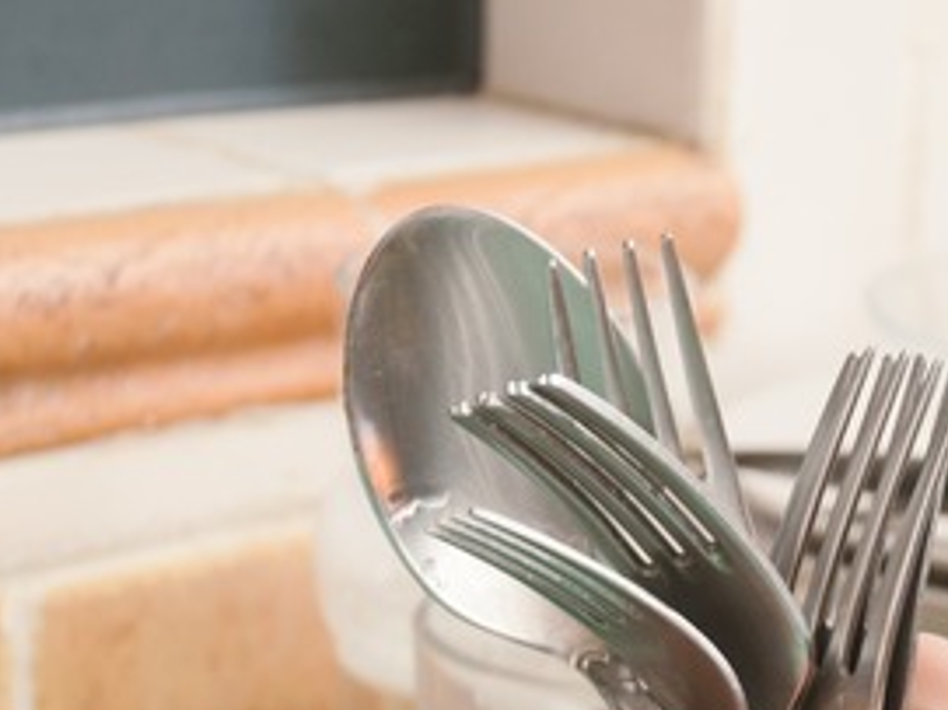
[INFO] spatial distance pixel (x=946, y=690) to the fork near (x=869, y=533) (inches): 1.2
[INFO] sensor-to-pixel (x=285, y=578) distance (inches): 43.3
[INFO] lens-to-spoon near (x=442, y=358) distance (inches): 29.1
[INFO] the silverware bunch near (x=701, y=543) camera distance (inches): 27.9
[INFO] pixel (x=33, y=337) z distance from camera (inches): 39.4
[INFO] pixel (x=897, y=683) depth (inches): 29.1
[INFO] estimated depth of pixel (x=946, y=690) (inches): 29.3
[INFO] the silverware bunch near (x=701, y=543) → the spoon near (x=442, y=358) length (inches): 2.4
